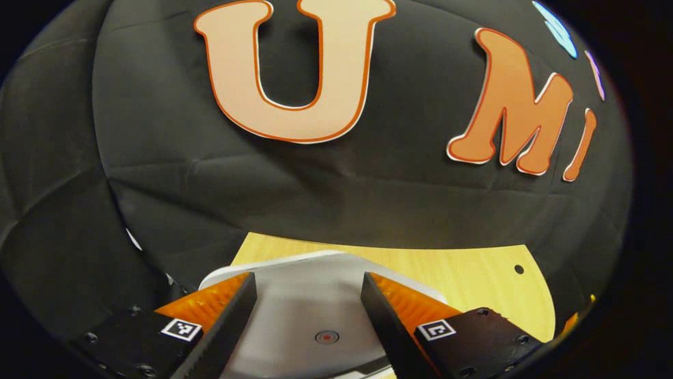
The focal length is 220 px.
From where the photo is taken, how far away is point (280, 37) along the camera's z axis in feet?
0.953

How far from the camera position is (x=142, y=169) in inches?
15.66

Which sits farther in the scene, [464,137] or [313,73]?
[464,137]

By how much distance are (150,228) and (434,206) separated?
2.777 ft

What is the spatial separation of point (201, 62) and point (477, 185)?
0.698 metres

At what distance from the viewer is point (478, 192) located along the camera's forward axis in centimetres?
48.7

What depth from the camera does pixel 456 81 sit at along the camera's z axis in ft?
1.012

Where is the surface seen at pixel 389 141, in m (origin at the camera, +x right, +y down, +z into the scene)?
(0.104, -0.104, 0.407)

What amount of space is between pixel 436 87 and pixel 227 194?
54.4 cm

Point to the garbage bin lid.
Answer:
(306, 317)

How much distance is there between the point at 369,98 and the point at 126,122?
1.836ft

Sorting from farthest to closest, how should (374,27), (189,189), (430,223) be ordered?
(430,223), (189,189), (374,27)

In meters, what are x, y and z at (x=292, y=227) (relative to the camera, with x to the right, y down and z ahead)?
(-0.126, 0.125, 0.612)

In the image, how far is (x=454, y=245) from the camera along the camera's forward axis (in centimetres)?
68.4

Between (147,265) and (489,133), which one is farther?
(147,265)

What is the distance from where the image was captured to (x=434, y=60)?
0.290 metres

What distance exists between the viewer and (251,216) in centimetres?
57.0

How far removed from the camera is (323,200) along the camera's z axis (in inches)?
21.11
